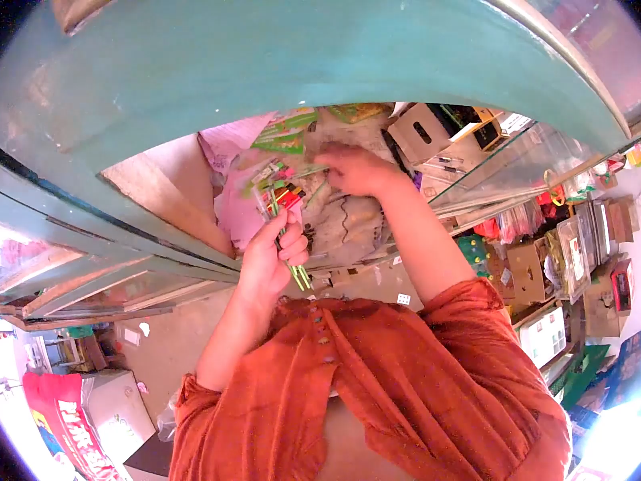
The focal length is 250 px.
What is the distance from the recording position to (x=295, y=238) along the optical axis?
361mm

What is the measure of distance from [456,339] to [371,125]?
443 millimetres

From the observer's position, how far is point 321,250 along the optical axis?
0.433m

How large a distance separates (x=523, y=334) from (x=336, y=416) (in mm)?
1197

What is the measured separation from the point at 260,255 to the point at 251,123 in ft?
0.801

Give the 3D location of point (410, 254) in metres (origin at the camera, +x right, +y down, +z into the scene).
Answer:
(0.134, 0.021, 0.351)

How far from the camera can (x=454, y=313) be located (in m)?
0.275

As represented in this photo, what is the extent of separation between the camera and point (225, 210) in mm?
429

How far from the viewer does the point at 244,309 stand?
1.089 ft

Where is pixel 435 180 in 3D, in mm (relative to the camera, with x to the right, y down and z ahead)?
(250, -132, 484)

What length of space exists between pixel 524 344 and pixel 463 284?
1056 mm

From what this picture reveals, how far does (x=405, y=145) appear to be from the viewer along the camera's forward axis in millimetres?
457

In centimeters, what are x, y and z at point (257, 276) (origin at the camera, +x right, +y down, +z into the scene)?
(-8.9, 5.1, 33.8)

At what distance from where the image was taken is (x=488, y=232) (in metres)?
0.940

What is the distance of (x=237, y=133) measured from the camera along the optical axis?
0.397 meters

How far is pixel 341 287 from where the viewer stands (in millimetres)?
1172
